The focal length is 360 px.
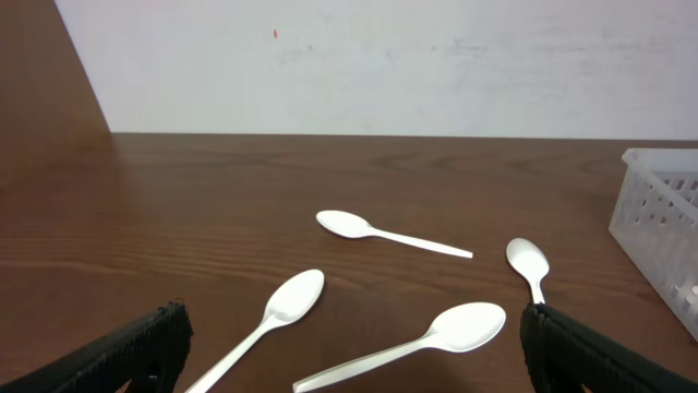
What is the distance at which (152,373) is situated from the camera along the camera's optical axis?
8.4 cm

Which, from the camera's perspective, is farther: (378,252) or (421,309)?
(378,252)

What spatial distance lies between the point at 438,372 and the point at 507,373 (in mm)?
48

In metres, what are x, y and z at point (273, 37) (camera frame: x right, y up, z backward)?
(-0.120, 0.244, -0.541)

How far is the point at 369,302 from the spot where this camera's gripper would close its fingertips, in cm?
22.1

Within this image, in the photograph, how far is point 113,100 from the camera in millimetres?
635

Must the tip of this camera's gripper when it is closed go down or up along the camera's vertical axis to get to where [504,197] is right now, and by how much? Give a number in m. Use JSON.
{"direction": "up", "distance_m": 0.034}

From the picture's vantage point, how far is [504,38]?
0.502m

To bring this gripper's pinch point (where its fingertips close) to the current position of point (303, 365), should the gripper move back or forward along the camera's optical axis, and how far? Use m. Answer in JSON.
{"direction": "forward", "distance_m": 0.165}

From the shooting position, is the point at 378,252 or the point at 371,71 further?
the point at 371,71

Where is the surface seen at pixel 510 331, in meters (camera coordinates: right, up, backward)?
(0.126, -0.106, -0.278)

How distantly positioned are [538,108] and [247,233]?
47.1cm

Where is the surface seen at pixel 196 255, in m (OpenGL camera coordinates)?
(-0.161, -0.061, -0.367)

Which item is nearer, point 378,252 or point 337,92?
point 378,252

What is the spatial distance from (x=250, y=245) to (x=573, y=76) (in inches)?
20.14

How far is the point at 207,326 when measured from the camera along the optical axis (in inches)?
11.46

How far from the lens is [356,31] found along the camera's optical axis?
1.711 ft

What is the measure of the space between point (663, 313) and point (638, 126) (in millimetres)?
382

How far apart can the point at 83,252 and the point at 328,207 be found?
0.271m

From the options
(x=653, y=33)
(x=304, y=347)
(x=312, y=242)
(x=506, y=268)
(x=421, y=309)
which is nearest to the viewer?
(x=304, y=347)

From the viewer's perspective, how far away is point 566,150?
54.5cm

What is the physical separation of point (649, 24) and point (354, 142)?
438 millimetres

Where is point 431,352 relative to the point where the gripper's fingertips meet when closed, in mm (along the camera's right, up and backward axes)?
(61, -83, -170)

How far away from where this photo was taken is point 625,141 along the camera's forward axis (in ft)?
1.835

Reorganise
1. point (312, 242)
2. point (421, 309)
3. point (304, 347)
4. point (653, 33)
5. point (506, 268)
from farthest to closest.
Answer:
1. point (653, 33)
2. point (312, 242)
3. point (506, 268)
4. point (421, 309)
5. point (304, 347)

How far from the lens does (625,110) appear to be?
535mm

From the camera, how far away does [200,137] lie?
0.641 m
